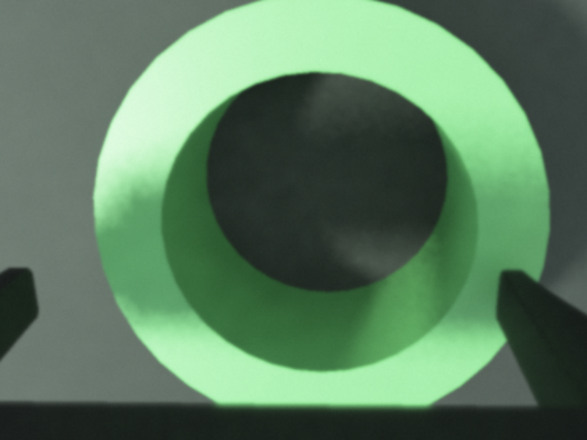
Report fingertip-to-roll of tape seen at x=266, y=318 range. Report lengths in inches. 1.4 inches
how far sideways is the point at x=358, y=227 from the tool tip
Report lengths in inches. right: 1.0 inches
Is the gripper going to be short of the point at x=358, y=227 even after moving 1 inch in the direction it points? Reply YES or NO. YES
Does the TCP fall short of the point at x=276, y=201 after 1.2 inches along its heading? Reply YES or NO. YES
